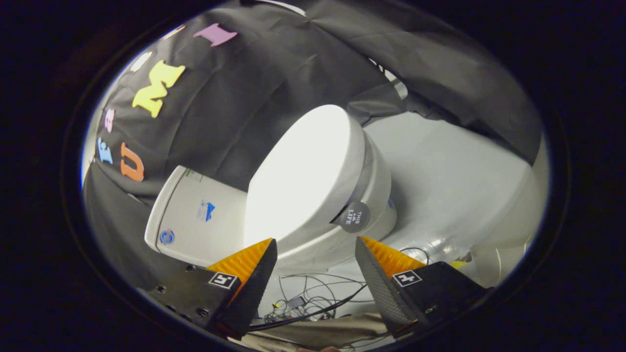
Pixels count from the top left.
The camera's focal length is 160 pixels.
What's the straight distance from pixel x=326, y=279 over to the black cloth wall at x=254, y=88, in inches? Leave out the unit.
47
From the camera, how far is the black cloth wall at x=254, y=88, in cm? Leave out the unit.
68
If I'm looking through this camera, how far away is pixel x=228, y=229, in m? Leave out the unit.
0.43
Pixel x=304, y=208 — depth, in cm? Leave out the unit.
24
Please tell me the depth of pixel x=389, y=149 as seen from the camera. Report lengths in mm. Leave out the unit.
736
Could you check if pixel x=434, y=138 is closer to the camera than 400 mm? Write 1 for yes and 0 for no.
0
